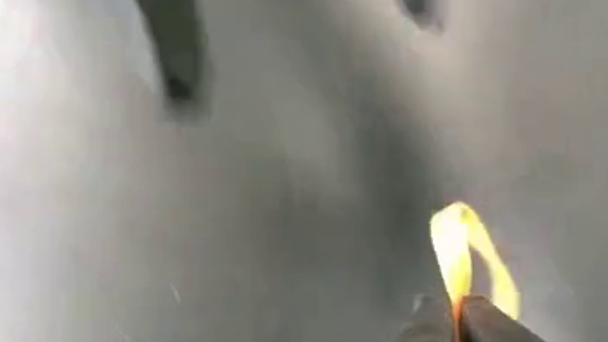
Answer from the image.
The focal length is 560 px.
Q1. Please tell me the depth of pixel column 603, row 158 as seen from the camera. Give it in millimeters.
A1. around 196 millimeters

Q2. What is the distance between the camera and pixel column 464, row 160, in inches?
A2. around 8.4 inches

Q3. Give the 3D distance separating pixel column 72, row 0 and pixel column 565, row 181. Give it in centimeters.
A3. around 25.1 centimeters

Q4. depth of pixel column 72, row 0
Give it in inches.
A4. around 12.0 inches

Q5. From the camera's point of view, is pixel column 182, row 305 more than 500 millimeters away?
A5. no

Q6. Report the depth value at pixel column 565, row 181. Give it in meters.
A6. around 0.197 meters

